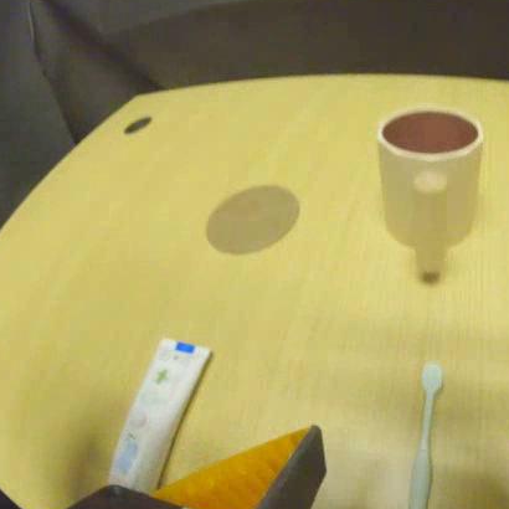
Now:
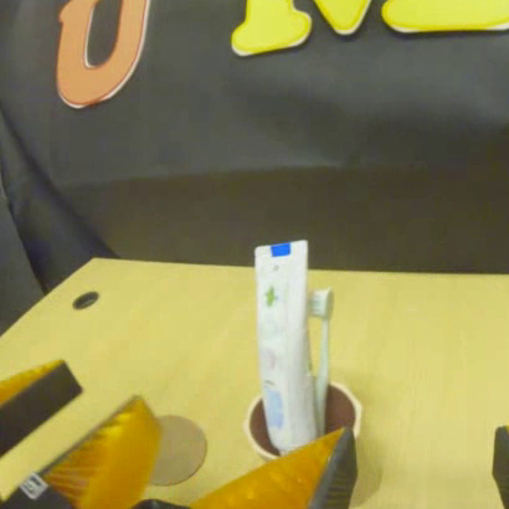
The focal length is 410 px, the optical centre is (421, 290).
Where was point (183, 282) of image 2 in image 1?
[248, 94]
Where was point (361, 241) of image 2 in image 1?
[431, 46]
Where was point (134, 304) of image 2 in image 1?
[189, 120]
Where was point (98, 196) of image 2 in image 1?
[156, 32]
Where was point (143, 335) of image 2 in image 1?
[219, 134]
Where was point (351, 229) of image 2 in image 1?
[423, 35]
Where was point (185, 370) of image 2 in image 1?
[275, 149]
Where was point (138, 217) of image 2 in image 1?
[200, 44]
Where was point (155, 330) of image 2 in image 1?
[232, 129]
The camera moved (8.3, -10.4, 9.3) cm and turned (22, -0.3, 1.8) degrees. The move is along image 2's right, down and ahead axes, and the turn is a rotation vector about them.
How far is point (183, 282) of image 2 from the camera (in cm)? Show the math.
In image 1: (248, 94)
Lens distortion: too large to triangulate
Estimated depth ≈ 55.5 cm
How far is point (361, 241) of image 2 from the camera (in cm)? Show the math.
In image 1: (431, 46)
Lens distortion: too large to triangulate
Estimated depth ≈ 52.0 cm
